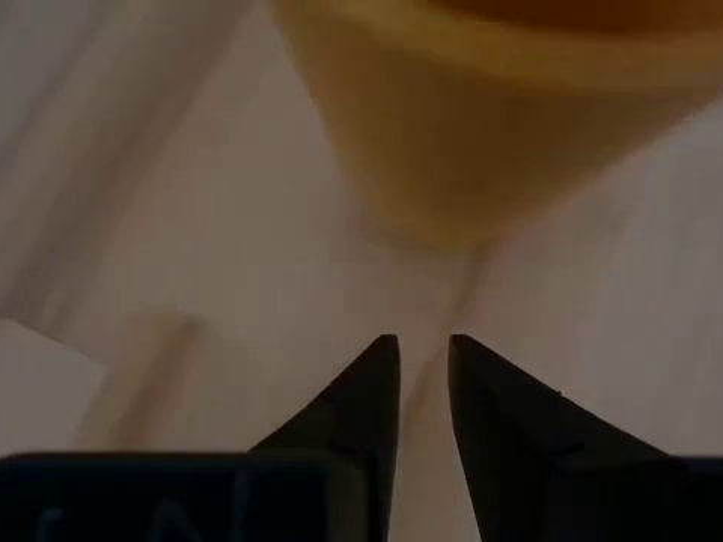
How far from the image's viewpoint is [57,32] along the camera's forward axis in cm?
19.0

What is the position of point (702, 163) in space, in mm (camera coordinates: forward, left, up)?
(171, -124, 39)

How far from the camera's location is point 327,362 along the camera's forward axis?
16.0cm

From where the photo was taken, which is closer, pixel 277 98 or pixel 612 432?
pixel 612 432

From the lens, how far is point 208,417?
157 mm

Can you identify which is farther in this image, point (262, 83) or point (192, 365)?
point (262, 83)

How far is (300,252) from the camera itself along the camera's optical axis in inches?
6.61

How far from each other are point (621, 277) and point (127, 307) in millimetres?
167

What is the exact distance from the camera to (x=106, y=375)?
16.1 centimetres

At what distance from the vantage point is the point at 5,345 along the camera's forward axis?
0.164 meters

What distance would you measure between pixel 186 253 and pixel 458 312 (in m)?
0.095

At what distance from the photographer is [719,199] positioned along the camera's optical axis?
16.8 cm

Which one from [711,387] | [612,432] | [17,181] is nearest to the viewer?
[612,432]

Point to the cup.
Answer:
(500, 121)

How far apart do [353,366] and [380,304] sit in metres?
0.077

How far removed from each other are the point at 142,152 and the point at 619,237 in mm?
172

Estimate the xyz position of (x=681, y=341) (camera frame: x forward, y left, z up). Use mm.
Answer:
(157, -107, -23)

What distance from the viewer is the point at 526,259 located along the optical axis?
0.165 m
